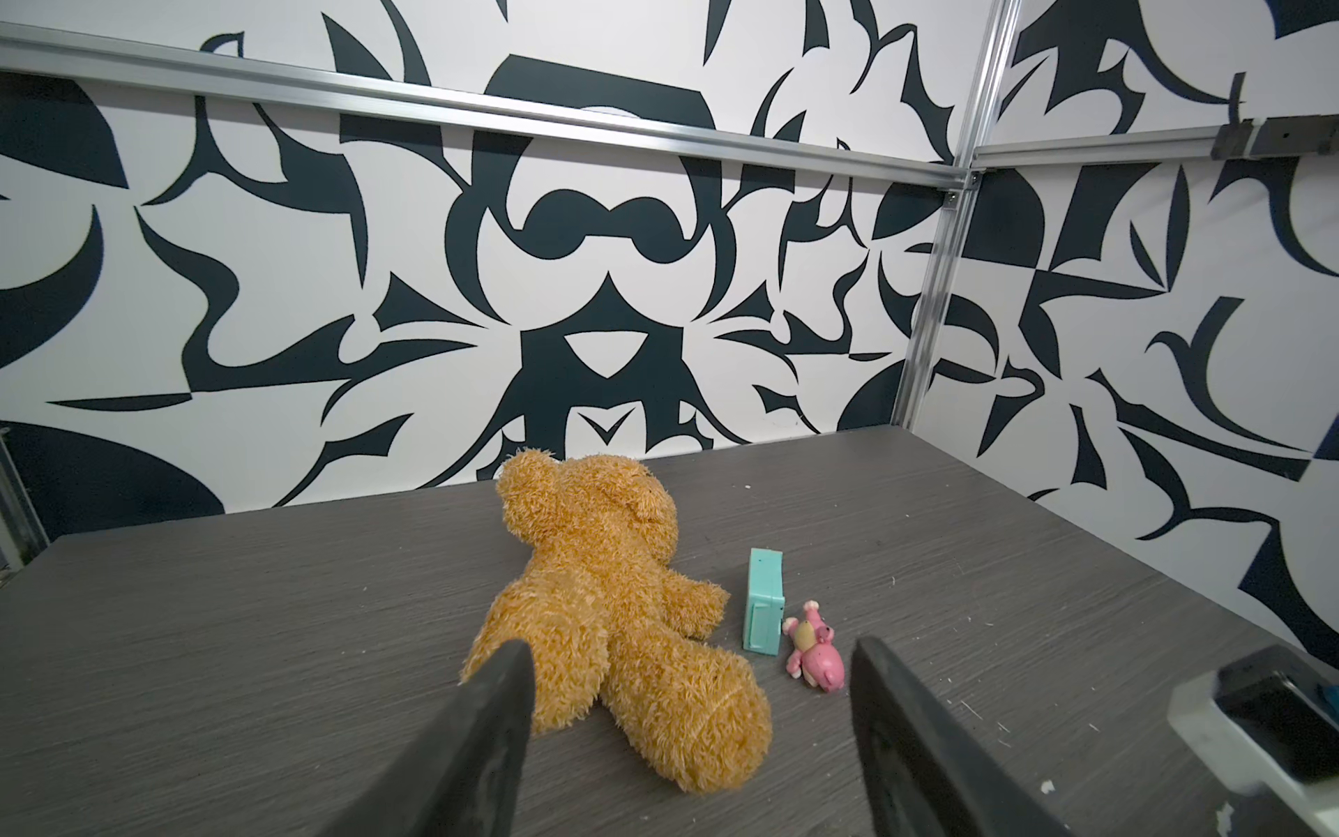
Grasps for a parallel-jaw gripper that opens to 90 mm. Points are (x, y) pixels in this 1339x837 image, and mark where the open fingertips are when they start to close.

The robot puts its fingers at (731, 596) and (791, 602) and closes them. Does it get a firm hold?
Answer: Yes

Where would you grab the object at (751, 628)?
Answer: [[732, 598], [788, 605]]

